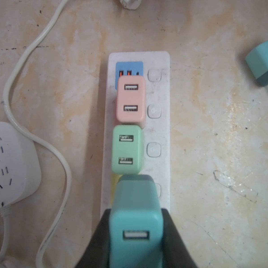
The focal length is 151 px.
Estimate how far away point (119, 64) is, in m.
0.19
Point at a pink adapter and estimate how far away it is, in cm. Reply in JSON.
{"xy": [131, 99], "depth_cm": 13.2}
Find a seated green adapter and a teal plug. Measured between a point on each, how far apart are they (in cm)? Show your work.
Seated green adapter: at (127, 150), depth ≈ 12.8 cm
Teal plug: at (135, 223), depth ≈ 6.9 cm
Difference across the image ≈ 2.6 cm
Depth difference = 12.8 - 6.9 = 5.9 cm
Distance = √(difference across the image² + depth difference²) = √(2.6² + 5.9²) = 6.4 cm
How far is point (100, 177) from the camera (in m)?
0.20
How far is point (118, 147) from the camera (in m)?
0.13
